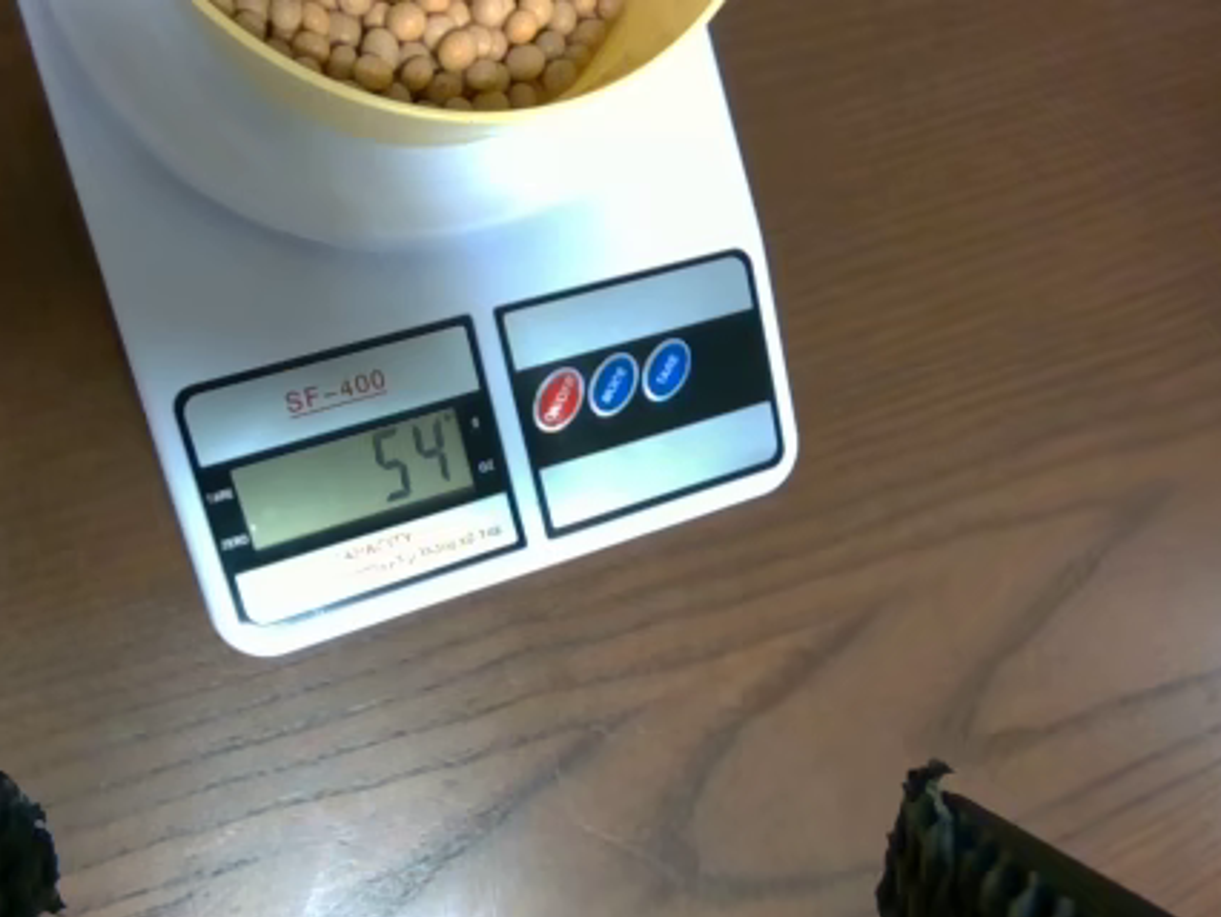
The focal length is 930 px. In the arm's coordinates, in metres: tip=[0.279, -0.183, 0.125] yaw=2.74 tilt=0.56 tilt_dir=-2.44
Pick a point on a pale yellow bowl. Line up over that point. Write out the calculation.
Pale yellow bowl: at (336, 113)
Spot straight below the gripper: (319, 674)
Gap right in the image: about -0.007 m
Gap up in the image: about 0.101 m
Image right, in the arm's axes = (cos(yaw), sin(yaw)) = (cos(2.74), sin(2.74)) = (-0.920, 0.391)
Image up, in the arm's axes = (-sin(yaw), cos(yaw)) = (-0.391, -0.920)
Move = gap right * image right + gap up * image up = -0.007 * (-0.920, 0.391) + 0.101 * (-0.391, -0.920) = (-0.033, -0.096) m
Target = tip + move = (0.279, -0.183) + (-0.033, -0.096) = (0.246, -0.279) m
Distance to move = sqrt((-0.033)^2 + (-0.096)^2) = 0.102 m
Lined up before the move (within 0.02 m)? 0.102 >= 0.02, so no
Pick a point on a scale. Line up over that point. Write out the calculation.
Scale: at (451, 330)
Spot straight below the gripper: (319, 674)
Gap right in the image: about 0.025 m
Gap up in the image: about 0.079 m
Image right, in the arm's axes = (cos(yaw), sin(yaw)) = (cos(2.74), sin(2.74)) = (-0.920, 0.391)
Image up, in the arm's axes = (-sin(yaw), cos(yaw)) = (-0.391, -0.920)
Move = gap right * image right + gap up * image up = 0.025 * (-0.920, 0.391) + 0.079 * (-0.391, -0.920) = (-0.054, -0.063) m
Target = tip + move = (0.279, -0.183) + (-0.054, -0.063) = (0.225, -0.246) m
Distance to move = sqrt((-0.054)^2 + (-0.063)^2) = 0.083 m
Lined up before the move (within 0.02 m)? 0.083 >= 0.02, so no
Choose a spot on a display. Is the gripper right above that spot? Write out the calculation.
Display: at (316, 488)
Spot straight below the gripper: (319, 674)
Gap right in the image: about -0.004 m
Gap up in the image: about 0.044 m
Image right, in the arm's axes = (cos(yaw), sin(yaw)) = (cos(2.74), sin(2.74)) = (-0.920, 0.391)
Image up, in the arm's axes = (-sin(yaw), cos(yaw)) = (-0.391, -0.920)
Move = gap right * image right + gap up * image up = -0.004 * (-0.920, 0.391) + 0.044 * (-0.391, -0.920) = (-0.014, -0.042) m
Target = tip + move = (0.279, -0.183) + (-0.014, -0.042) = (0.265, -0.225) m
Distance to move = sqrt((-0.014)^2 + (-0.042)^2) = 0.044 m
Lined up (within 0.02 m)? 0.044 >= 0.02, so no
